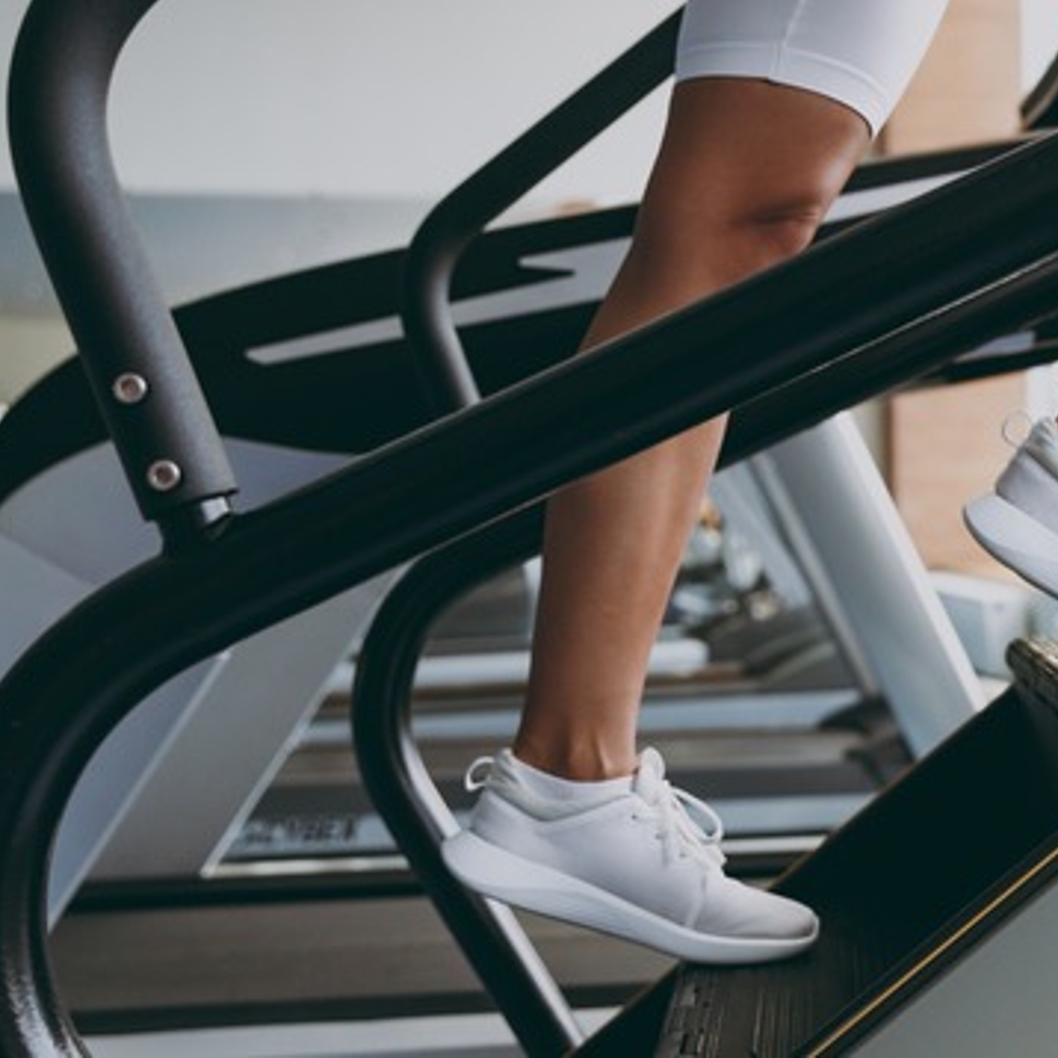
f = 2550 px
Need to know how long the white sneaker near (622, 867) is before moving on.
0.26 meters
